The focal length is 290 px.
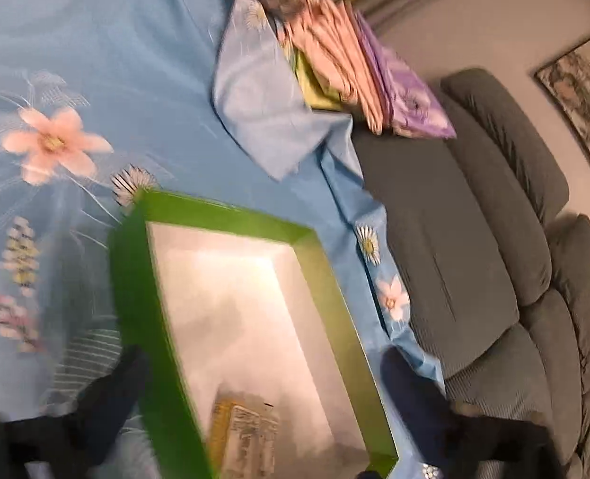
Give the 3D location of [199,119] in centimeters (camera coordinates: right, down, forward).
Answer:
(-13.3, -17.8, 38.2)

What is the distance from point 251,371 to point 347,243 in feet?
0.984

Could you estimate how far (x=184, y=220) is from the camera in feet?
0.664

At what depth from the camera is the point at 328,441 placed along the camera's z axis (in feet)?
0.823

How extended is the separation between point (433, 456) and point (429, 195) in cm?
61.8

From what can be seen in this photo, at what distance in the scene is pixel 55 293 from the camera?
0.460ft

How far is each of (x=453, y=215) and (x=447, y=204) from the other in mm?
29

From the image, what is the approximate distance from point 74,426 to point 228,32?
1.575 ft

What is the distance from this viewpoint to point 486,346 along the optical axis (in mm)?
535

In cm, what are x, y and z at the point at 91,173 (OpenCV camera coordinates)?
(-17.5, -6.3, 20.4)

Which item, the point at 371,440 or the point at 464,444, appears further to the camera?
the point at 371,440

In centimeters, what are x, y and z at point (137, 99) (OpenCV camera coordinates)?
(-19.2, -18.4, 29.7)

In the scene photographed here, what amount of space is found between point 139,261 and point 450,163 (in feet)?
2.375

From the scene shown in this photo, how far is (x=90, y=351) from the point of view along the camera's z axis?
0.463 ft

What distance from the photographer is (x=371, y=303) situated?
18.96 inches

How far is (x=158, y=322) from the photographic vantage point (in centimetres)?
12.9

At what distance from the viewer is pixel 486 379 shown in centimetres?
51.2

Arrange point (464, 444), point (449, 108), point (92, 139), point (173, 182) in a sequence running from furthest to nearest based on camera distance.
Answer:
point (449, 108) → point (173, 182) → point (92, 139) → point (464, 444)

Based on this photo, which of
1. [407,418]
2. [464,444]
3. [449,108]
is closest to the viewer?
[464,444]

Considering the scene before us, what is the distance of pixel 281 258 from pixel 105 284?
0.193 m

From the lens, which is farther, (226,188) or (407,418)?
(226,188)

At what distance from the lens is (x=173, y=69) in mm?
362

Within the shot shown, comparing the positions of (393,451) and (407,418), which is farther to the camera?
(393,451)
